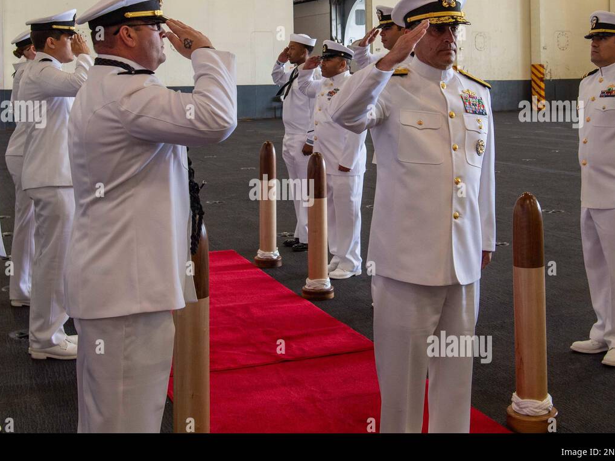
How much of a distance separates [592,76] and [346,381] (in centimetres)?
247

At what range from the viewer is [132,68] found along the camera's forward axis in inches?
97.3

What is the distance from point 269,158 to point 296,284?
1.17m

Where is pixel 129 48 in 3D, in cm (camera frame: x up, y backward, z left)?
(59, -249, 58)

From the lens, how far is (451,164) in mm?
3021

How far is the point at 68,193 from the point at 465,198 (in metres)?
2.67

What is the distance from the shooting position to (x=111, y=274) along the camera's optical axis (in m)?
2.45

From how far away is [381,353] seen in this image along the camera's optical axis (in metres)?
3.09

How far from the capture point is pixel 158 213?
2.48 m

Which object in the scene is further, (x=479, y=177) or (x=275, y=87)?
(x=275, y=87)

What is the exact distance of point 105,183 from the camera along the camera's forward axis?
2.45 meters

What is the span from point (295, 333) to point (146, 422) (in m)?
2.56

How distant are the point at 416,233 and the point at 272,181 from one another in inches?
159

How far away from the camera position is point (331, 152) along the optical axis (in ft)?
23.1

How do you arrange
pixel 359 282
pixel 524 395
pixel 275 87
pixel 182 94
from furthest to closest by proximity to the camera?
pixel 275 87
pixel 359 282
pixel 524 395
pixel 182 94

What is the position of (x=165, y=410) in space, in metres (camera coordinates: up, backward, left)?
(-0.92, -3.91, 0.72)

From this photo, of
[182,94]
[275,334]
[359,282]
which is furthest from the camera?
[359,282]

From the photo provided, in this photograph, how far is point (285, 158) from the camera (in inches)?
321

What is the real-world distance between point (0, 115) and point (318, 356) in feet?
61.8

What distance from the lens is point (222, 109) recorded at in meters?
2.38

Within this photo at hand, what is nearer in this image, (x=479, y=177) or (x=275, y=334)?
(x=479, y=177)
